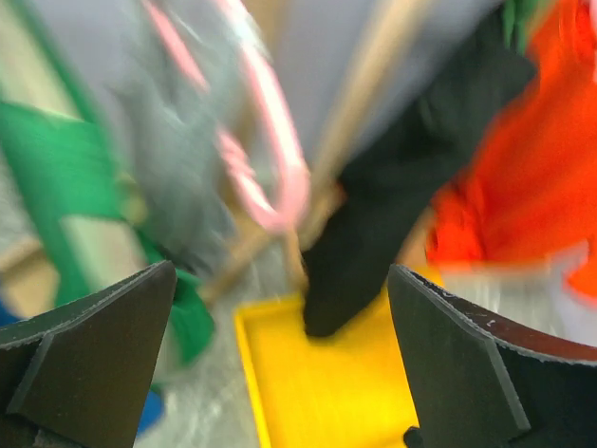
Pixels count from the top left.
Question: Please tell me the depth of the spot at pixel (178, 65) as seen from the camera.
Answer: 35.2 cm

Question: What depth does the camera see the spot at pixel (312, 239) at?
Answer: 63.6 cm

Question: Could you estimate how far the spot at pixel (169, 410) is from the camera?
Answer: 50.3 cm

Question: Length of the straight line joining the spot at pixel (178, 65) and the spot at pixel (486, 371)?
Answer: 36.5 cm

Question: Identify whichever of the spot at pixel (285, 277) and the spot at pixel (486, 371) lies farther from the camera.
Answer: the spot at pixel (285, 277)

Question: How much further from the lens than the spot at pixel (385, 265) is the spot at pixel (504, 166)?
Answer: 22.3 cm

